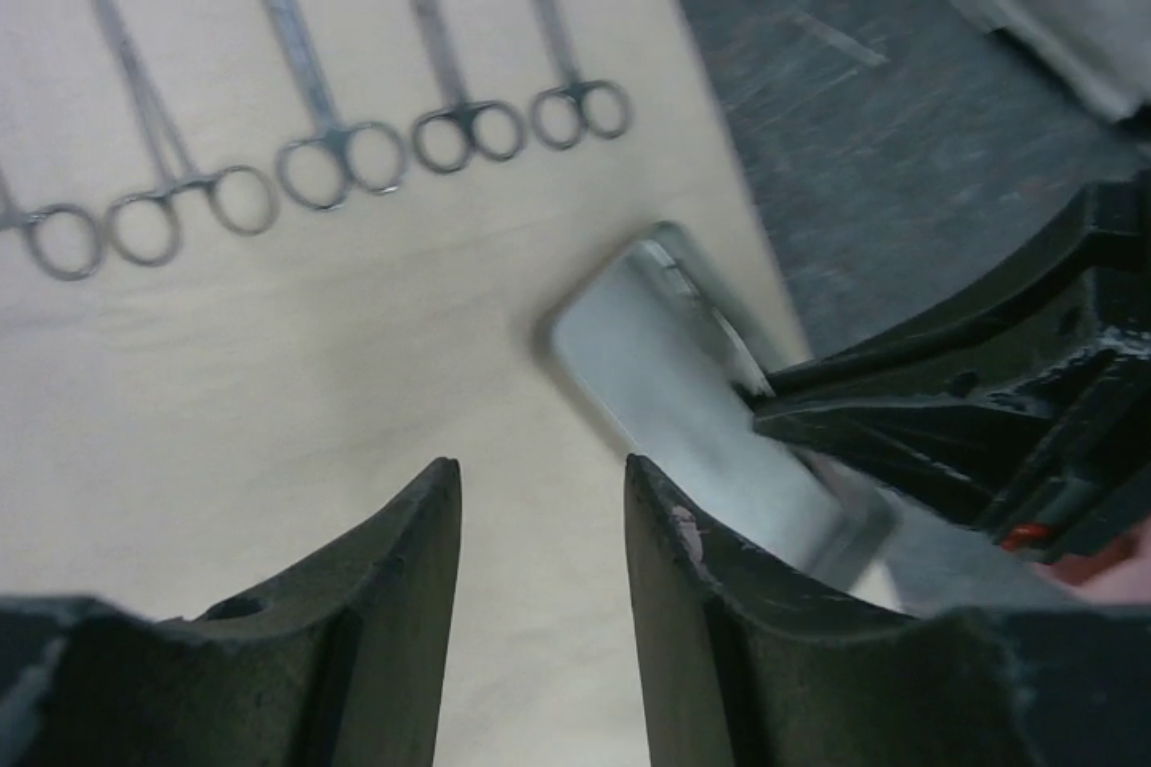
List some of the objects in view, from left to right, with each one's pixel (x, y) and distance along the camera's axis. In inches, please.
1. silver surgical scissors: [176, 171]; 10.6 in
2. silver surgical scissors: [333, 136]; 11.5 in
3. silver surgical scissors: [459, 111]; 12.2 in
4. silver surgical scissors: [574, 91]; 13.0 in

